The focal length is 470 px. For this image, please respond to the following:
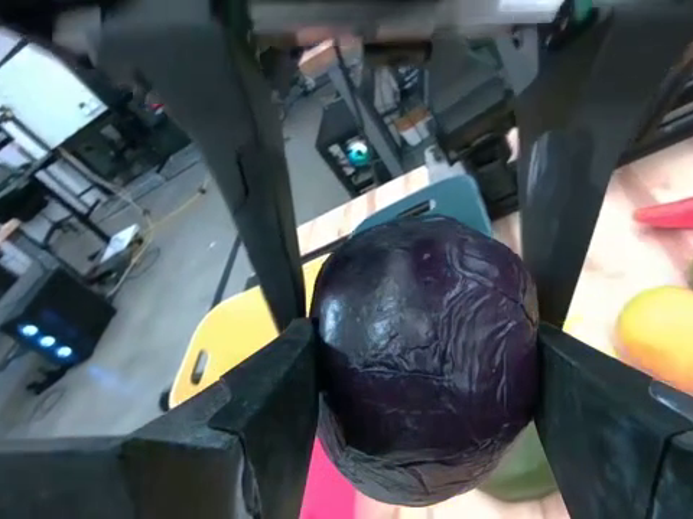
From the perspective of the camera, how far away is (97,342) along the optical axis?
135.14 inches

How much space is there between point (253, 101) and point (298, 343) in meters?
0.052

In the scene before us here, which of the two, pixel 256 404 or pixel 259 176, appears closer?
pixel 256 404

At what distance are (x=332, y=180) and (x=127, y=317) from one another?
6.070 feet

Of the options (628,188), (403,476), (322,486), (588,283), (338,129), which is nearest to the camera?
(403,476)

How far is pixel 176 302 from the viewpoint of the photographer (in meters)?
3.157

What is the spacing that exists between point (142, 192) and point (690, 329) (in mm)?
5743

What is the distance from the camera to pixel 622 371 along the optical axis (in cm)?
7.5

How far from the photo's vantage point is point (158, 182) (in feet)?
17.906

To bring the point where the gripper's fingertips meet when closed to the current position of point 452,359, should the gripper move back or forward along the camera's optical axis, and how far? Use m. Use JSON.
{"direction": "back", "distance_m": 0.024}

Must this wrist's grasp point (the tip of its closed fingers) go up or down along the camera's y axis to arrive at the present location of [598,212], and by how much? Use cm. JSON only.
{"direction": "up", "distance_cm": 3.1}

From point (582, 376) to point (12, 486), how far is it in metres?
0.076

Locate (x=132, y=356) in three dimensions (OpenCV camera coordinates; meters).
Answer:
(-1.315, 0.600, 2.963)

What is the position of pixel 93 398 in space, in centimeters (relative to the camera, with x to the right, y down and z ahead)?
(-150.4, 83.0, 287.2)

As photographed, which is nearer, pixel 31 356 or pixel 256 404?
pixel 256 404

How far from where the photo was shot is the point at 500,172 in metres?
0.479

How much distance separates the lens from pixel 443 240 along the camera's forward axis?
9.8 cm

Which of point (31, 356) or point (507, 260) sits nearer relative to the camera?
point (507, 260)

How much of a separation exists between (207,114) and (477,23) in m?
0.066

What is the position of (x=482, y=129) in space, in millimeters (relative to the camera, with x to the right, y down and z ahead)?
(132, -126, 444)

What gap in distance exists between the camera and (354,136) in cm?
206.3

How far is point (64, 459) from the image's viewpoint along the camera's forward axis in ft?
0.121

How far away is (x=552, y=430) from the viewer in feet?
0.284

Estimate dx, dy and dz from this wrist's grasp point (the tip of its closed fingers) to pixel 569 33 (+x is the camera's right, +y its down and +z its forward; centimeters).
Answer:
(3.6, -7.5, 0.0)

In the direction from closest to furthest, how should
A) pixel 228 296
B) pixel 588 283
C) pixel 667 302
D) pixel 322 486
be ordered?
pixel 667 302, pixel 322 486, pixel 588 283, pixel 228 296

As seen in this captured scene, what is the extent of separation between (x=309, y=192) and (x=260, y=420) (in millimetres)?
2803

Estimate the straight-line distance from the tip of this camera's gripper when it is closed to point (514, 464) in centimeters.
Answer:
22.2
